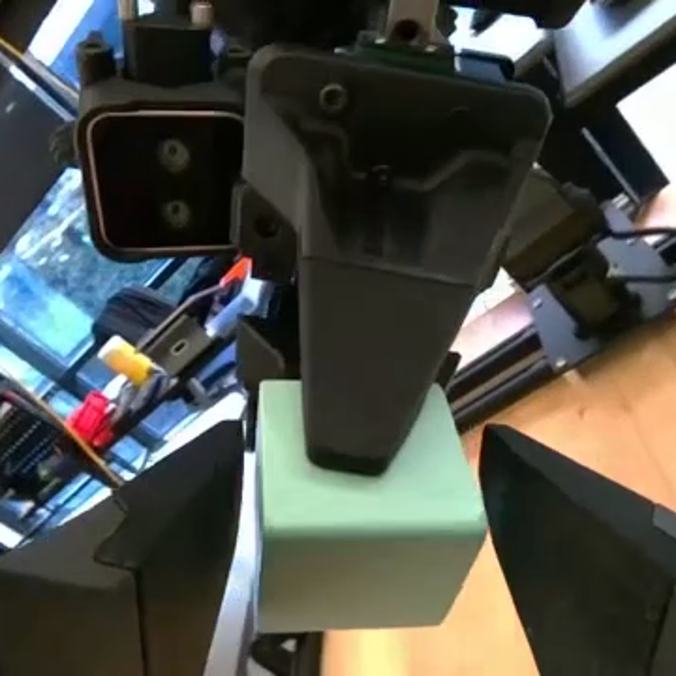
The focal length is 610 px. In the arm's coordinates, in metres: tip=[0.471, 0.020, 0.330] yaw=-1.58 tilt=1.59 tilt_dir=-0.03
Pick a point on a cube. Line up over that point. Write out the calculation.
Cube: at (363, 506)
Going straight down, the gripper lands at: (365, 449)
Error right in the picture ≈ -0.002 m
Error up in the picture ≈ -0.016 m
Picture right, in the arm's axes = (cos(yaw), sin(yaw)) = (cos(-1.58), sin(-1.58)) = (-0.009, -1.000)
Picture up, in the arm's axes = (-sin(yaw), cos(yaw)) = (1.000, -0.009)
Move = error right * picture right + error up * picture up = -0.002 * (-0.009, -1.000) + (-0.016) * (1.000, -0.009) = (-0.016, 0.002) m
New position = tip + move = (0.471, 0.020) + (-0.016, 0.002) = (0.455, 0.022) m
Distance to move = sqrt((-0.016)^2 + 0.002^2) = 0.016 m
Lined up before moving (within 0.02 m)? 0.016 < 0.02, so yes
